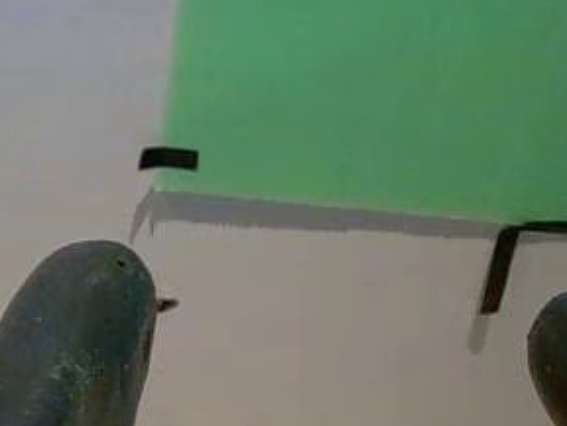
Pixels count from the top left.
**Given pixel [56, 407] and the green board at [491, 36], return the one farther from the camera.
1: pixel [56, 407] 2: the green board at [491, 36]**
2

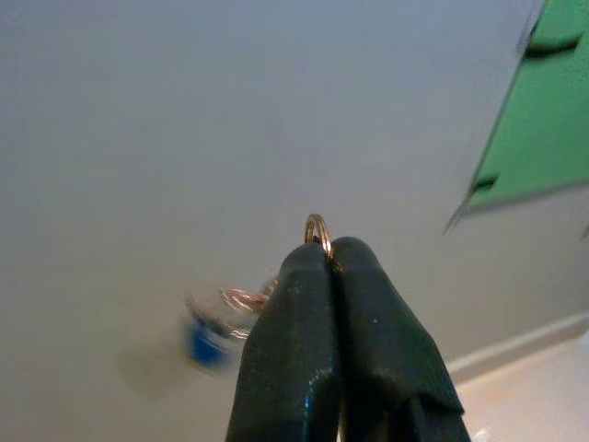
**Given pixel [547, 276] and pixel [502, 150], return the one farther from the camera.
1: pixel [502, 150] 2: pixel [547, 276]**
2

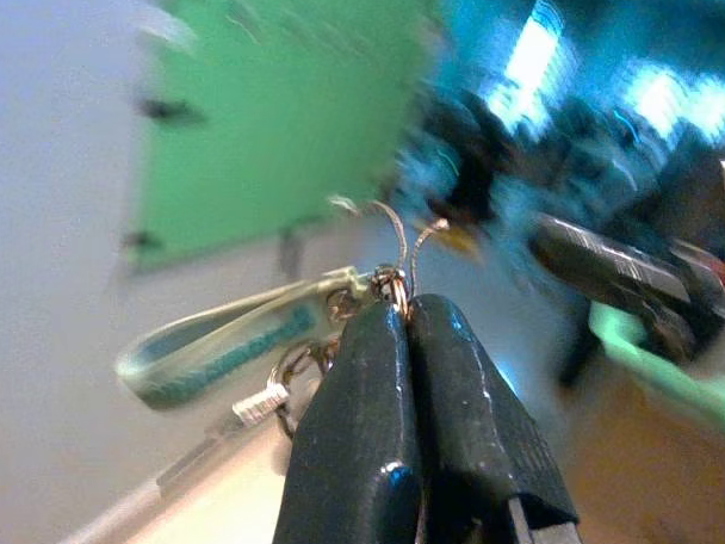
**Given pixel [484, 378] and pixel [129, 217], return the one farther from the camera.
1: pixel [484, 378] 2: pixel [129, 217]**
2

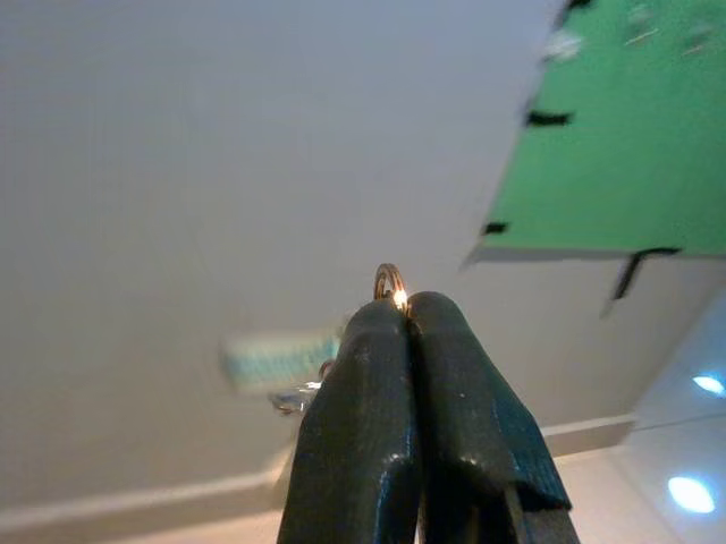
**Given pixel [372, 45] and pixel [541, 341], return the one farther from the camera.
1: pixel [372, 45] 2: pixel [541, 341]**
2

